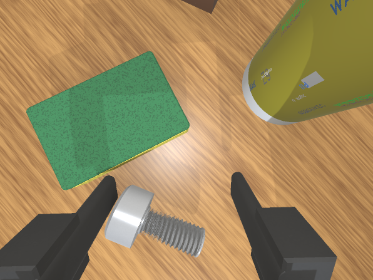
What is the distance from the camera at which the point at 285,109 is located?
123 millimetres

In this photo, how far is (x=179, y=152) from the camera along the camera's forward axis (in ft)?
0.508

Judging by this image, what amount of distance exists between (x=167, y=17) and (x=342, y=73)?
0.474ft

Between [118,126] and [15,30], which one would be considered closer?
[118,126]

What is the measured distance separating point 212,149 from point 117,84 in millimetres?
89

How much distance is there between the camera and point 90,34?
0.160m

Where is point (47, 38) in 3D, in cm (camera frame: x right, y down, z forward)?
(-12.0, -8.8, 15.8)

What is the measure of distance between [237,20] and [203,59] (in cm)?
4.8

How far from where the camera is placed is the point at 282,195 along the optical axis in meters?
0.154

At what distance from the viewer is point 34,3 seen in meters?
0.160

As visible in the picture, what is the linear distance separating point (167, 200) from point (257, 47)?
154mm

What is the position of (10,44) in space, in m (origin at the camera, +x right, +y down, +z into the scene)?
(-0.150, -0.081, 0.157)

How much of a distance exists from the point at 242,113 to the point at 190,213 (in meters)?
0.095

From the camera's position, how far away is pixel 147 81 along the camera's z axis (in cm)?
12.9

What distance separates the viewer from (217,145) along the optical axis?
0.511ft

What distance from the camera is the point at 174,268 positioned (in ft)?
0.487

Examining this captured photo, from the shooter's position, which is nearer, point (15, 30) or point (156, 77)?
point (156, 77)

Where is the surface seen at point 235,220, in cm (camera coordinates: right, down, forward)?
(4.1, 6.6, 15.2)

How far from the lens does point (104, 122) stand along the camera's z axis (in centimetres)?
12.6

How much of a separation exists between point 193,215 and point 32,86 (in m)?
0.173

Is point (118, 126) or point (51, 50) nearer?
point (118, 126)
